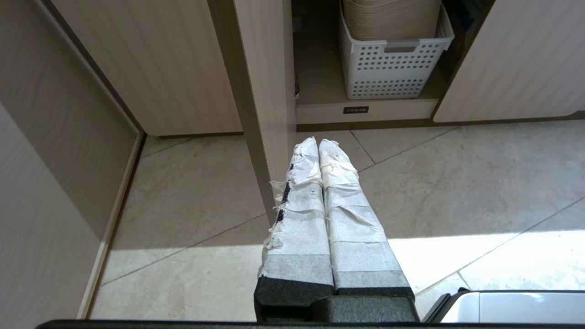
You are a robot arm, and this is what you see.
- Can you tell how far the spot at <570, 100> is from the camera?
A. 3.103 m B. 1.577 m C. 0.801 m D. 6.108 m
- C.
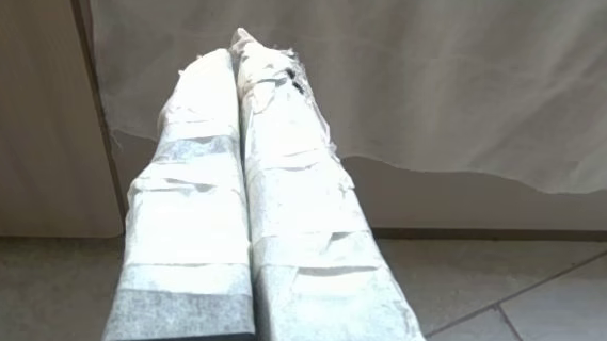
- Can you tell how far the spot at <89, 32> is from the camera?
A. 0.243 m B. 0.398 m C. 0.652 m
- B.
